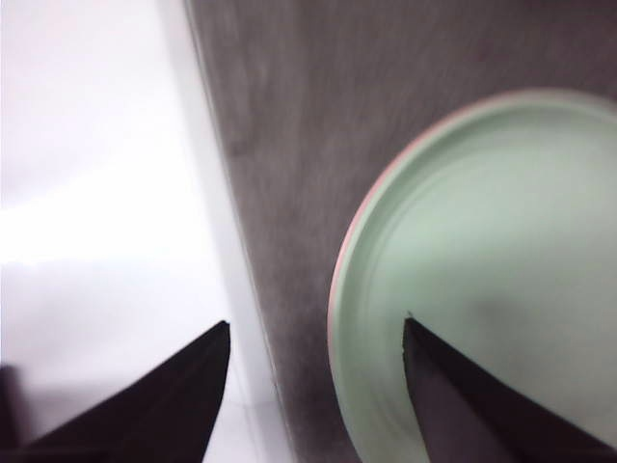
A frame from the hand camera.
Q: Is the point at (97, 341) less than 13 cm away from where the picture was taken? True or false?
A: False.
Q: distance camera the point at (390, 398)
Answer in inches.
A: Approximately 8.7 in.
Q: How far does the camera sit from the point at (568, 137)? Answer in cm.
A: Approximately 21.6 cm.
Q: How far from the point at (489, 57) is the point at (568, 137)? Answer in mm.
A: Approximately 58 mm.
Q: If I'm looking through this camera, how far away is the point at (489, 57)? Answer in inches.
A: Approximately 9.0 in.
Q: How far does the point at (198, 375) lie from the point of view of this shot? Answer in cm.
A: Approximately 9.5 cm.
